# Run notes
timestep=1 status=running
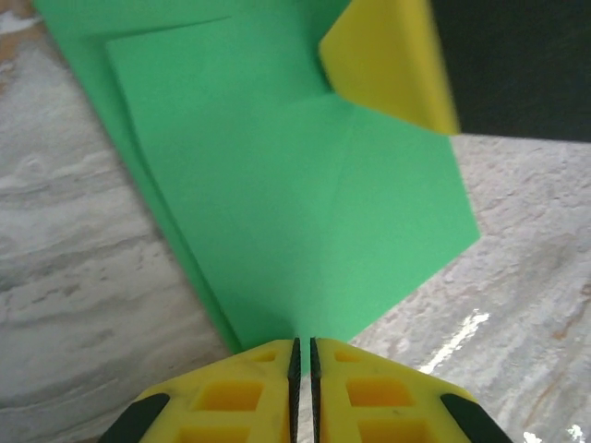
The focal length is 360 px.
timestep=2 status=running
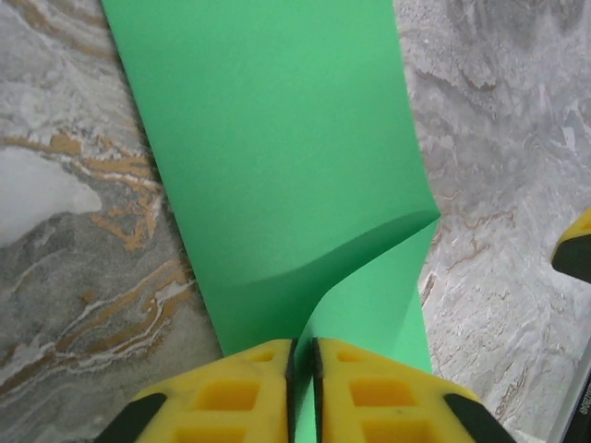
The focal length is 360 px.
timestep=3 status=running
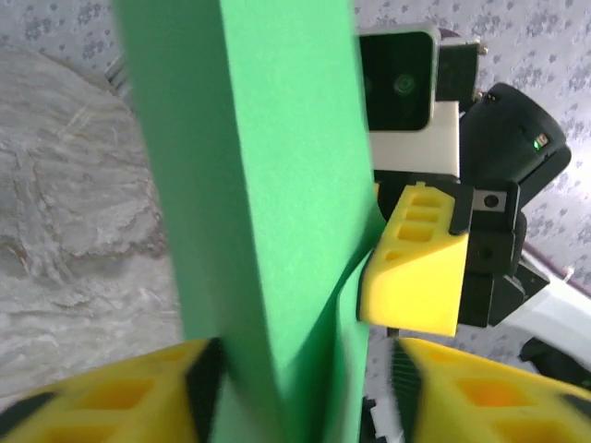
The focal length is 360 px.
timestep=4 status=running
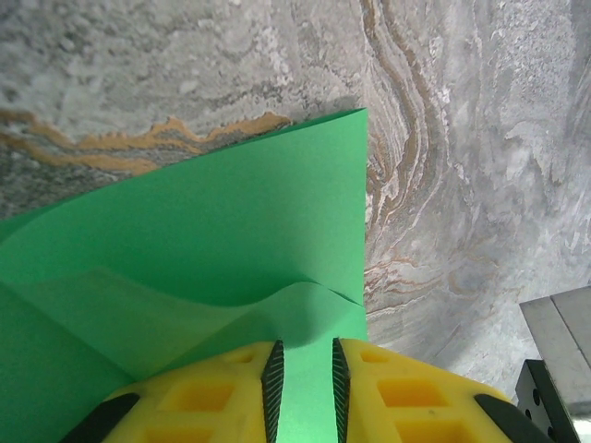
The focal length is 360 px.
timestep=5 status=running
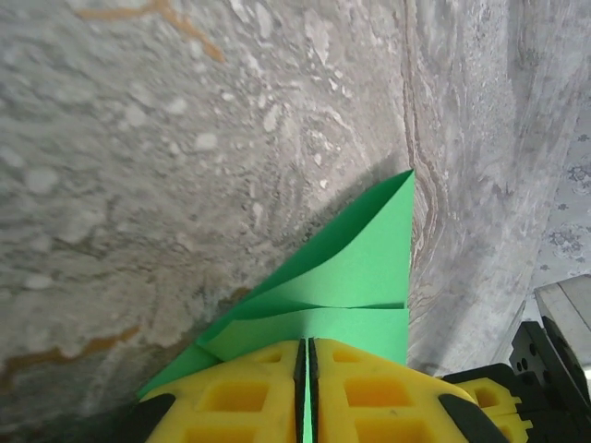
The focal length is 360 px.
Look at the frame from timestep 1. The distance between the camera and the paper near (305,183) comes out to 4 inches.
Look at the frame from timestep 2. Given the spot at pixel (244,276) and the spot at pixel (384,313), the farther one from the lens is the spot at pixel (384,313).
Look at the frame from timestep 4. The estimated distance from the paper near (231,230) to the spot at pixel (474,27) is 4 inches.
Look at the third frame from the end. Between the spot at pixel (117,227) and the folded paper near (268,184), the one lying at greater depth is the spot at pixel (117,227).
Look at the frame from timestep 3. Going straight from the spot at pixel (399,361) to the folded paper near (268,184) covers 2 inches.
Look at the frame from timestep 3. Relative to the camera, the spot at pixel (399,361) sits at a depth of 3 inches.
